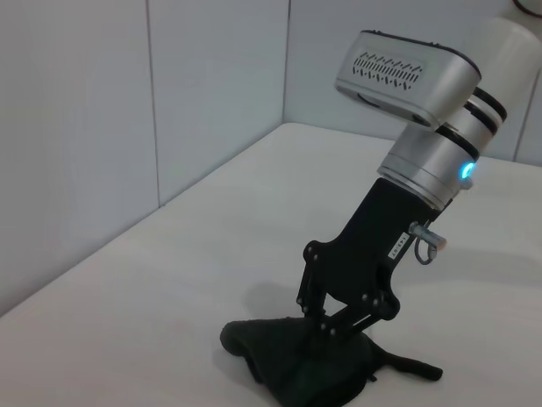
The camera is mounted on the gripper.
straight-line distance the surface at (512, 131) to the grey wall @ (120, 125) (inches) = 23.6
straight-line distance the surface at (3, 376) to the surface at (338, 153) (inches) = 23.3
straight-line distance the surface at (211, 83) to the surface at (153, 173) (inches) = 6.2
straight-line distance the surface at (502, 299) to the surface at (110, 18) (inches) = 18.5
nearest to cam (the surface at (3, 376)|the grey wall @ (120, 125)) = surface at (3, 376)
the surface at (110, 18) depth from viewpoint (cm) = 50.7
